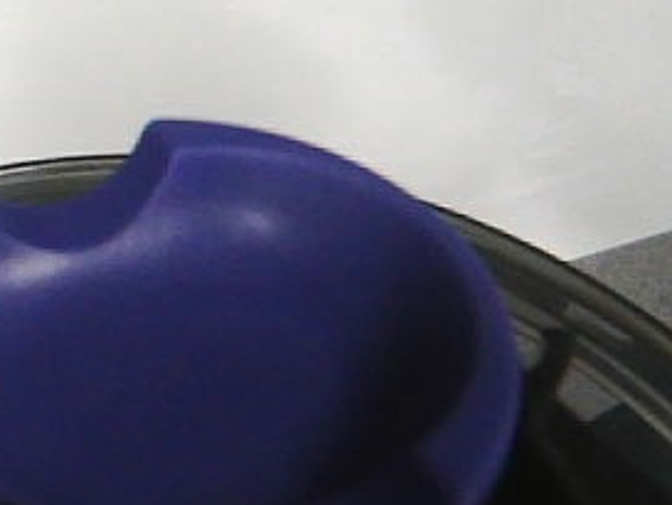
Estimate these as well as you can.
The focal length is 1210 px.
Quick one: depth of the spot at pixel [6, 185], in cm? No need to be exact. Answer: 19
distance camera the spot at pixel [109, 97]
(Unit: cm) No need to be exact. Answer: 44
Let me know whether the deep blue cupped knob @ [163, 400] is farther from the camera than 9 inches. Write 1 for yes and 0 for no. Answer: 0
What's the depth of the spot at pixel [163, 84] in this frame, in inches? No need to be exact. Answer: 18
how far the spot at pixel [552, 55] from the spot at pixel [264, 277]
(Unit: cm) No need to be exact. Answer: 44
